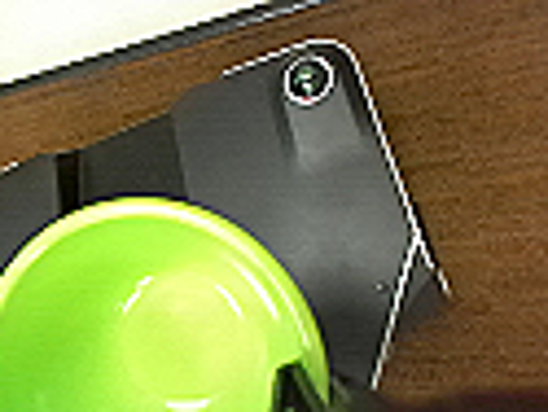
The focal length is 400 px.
Between the spot at (247, 392) and the spot at (462, 142), the one that comes first in depth is the spot at (247, 392).
In camera coordinates, the spot at (142, 28) has a depth of 0.75 m.
The estimated depth of the spot at (418, 243) from the camera is 0.38 m.
Comparing how far the spot at (379, 186) and the spot at (67, 230) are from the camera, the farther is the spot at (379, 186).
